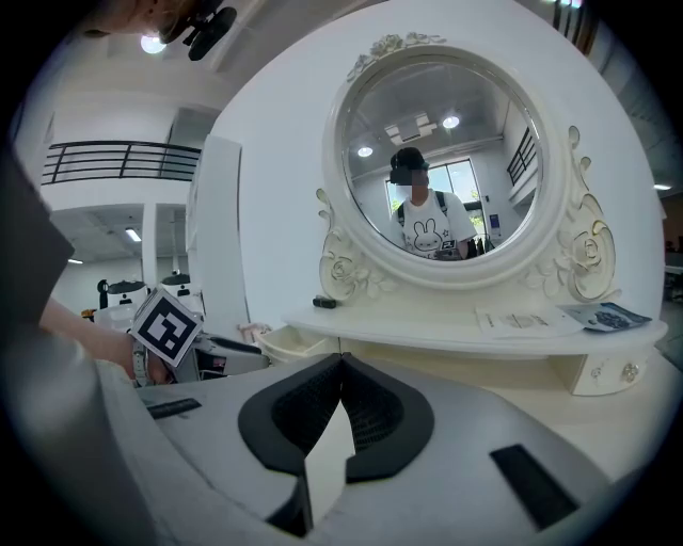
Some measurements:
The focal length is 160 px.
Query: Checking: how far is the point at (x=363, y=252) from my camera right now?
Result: approximately 34.8 centimeters
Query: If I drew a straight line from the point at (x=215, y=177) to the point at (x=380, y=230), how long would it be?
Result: approximately 104.5 centimeters
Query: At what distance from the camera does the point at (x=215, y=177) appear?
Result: approximately 73.3 centimeters
